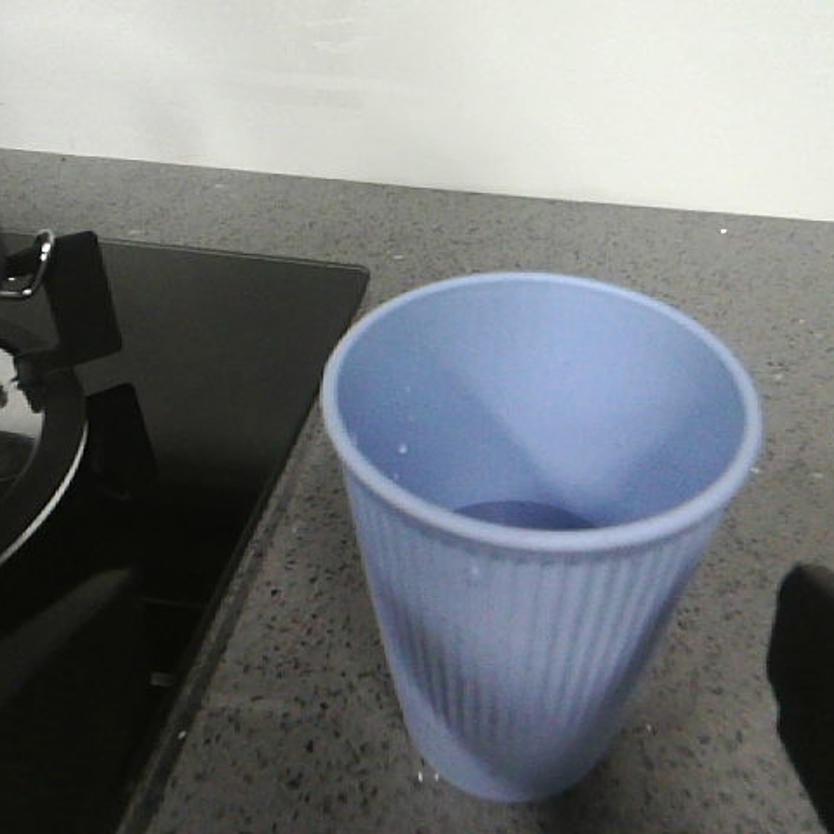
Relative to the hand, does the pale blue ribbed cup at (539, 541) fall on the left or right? Right.
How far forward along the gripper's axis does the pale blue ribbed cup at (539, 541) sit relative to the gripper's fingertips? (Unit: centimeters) ~1.9 cm.
